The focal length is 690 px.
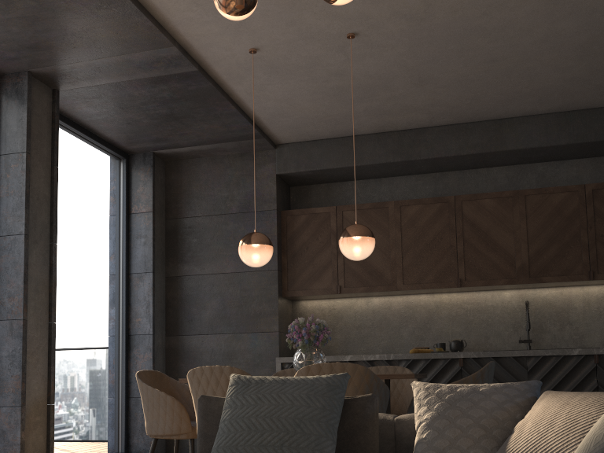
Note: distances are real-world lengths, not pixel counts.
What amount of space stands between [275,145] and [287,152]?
0.48 feet

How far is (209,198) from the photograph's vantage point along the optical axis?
23.2ft

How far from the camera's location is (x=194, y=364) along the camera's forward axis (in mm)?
6756

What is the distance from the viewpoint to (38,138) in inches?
207

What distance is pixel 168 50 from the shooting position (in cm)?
492

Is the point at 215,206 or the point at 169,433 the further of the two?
the point at 215,206

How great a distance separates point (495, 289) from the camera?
257 inches

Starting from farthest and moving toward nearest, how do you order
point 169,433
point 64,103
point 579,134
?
point 579,134 → point 64,103 → point 169,433

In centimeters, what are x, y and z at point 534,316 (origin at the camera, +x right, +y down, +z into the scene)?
(218, 84, 647)

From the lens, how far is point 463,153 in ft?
21.2

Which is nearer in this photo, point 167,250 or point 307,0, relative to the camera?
point 307,0

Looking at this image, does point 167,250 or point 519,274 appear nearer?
point 519,274

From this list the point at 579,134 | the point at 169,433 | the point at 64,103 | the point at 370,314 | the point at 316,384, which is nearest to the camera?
the point at 316,384

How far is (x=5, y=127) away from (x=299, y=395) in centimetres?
352

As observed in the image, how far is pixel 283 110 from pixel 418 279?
1.97m

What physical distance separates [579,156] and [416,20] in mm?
2718

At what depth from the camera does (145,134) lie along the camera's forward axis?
6489mm

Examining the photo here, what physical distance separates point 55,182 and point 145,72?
1072 millimetres

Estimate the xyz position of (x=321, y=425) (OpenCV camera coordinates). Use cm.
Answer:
(7, 75, 258)

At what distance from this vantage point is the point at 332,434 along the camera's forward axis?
2570 millimetres

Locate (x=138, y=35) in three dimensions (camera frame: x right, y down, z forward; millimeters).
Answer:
(-1068, -1237, 4713)

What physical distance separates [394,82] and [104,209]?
2894 mm

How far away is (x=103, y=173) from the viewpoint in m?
6.60
